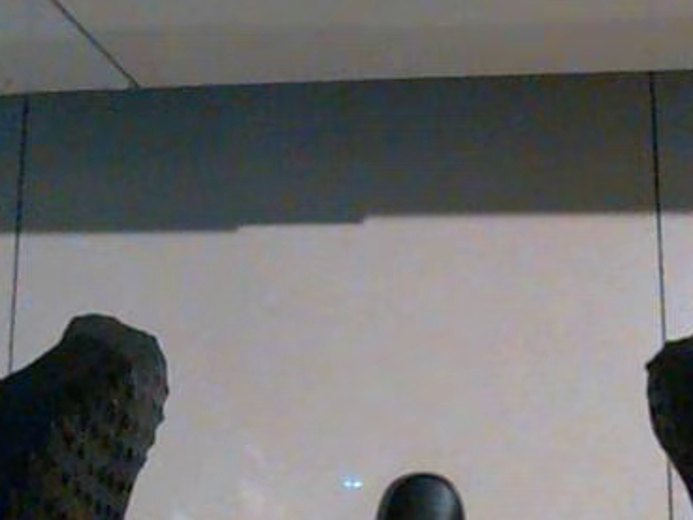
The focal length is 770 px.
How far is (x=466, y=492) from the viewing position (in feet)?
1.960

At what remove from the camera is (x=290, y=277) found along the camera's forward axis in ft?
2.099

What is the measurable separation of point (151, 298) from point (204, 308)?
0.047 meters

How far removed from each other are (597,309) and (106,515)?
1.876 ft

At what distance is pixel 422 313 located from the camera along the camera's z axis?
62.2cm

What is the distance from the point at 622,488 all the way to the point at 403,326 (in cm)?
21.3

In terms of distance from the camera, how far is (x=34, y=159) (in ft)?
2.233

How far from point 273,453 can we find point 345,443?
0.196ft

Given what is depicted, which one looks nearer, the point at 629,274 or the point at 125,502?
the point at 125,502

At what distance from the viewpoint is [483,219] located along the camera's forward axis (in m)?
0.627

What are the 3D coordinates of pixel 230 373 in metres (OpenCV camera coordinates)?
(-0.098, 0.095, 0.635)

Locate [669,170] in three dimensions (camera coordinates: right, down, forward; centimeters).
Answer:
(26.4, -7.3, 61.8)

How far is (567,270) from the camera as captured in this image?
613 mm

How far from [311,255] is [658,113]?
12.20 inches

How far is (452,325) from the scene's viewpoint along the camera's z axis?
24.31 inches

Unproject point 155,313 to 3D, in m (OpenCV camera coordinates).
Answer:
(-0.164, 0.046, 0.649)

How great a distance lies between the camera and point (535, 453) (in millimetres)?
595

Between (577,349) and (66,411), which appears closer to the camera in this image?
(66,411)

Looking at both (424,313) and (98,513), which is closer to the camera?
(98,513)

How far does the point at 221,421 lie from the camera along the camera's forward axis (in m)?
0.630

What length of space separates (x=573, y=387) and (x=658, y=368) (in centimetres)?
52.8
